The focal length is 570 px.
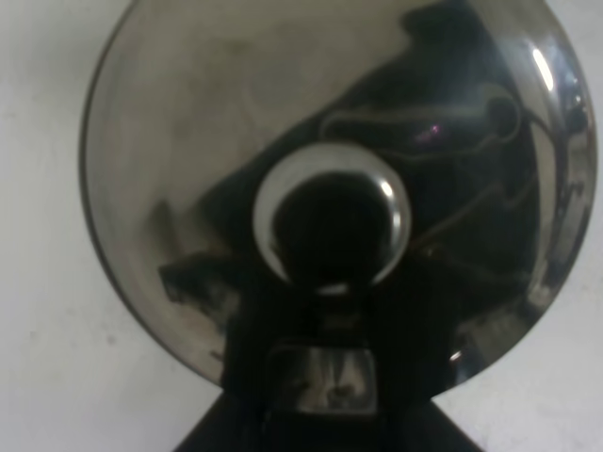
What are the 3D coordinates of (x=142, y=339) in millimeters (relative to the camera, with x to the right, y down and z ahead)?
(-60, 41, 211)

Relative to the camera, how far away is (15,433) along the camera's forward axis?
0.218m

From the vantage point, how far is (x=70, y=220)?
211mm

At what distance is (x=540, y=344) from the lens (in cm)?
21.5

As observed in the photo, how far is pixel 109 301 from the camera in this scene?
211 mm

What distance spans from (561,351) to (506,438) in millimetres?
39

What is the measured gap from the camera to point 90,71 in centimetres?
20.6

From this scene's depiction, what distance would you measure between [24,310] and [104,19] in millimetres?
110

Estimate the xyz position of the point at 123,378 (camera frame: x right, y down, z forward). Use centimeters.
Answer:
(-6.7, 5.5, 21.3)

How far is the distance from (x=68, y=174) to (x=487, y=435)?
0.183m

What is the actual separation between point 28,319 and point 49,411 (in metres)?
0.035

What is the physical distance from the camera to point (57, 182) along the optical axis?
21.0cm

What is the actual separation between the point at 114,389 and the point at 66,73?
11.6cm

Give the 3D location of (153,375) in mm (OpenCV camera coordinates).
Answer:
(-56, 54, 212)

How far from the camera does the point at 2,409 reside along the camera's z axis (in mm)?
218

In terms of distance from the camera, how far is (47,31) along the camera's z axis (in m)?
0.207

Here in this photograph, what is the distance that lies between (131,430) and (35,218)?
3.39 inches

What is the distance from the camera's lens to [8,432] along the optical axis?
219 mm
